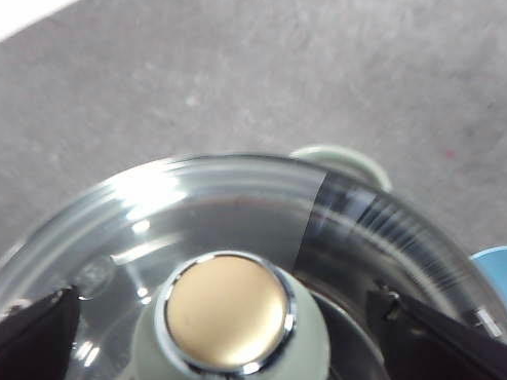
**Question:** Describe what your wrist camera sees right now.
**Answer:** I'm looking down at a clear, shiny round lid with a pale green knob topped in a gold colour and ringed with shiny metal. Dark gripper fingers reach in from the lower left and right. Behind the lid is a blurry grey surface, with a pale green rounded piece past the lid's edge and a bit of something blue at the right.

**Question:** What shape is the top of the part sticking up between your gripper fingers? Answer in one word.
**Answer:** Round

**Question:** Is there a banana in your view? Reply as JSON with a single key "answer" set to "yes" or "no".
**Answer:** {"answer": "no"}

